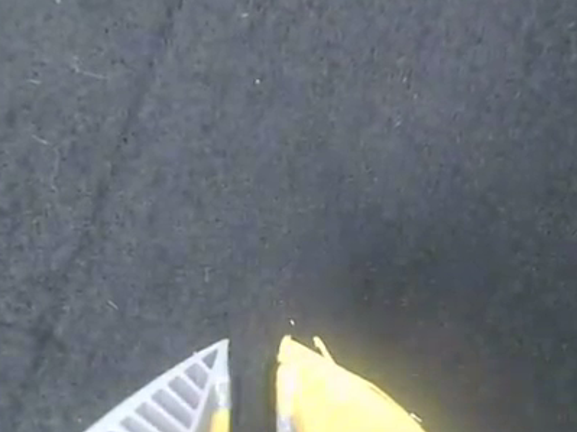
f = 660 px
[request] Need depth of the point at <373, 294> from the camera. Measure in inches. Number only.
[reply] 6.9
[request] Give me the direct distance from the point at <373, 294> to the point at <441, 85>. Measure in inches. Number only.
[reply] 2.2
[request] Find the depth of the point at <352, 262>. Measure in inches. Number only.
[reply] 6.8
